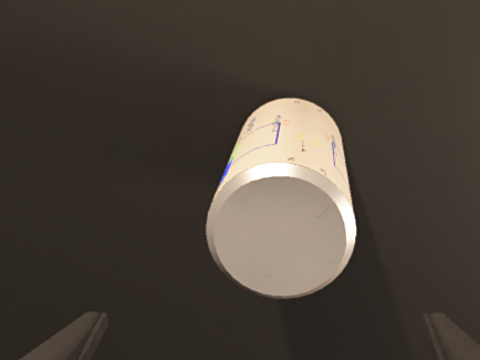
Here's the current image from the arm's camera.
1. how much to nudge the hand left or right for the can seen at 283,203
right by 0.005 m
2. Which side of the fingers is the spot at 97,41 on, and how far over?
left by 0.113 m
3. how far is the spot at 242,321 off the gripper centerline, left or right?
left by 0.028 m
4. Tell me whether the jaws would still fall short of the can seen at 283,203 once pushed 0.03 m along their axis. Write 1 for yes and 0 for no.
1
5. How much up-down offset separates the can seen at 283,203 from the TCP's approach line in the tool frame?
up by 0.012 m
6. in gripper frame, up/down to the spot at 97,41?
up by 0.063 m
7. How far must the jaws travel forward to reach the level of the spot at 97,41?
0.187 m
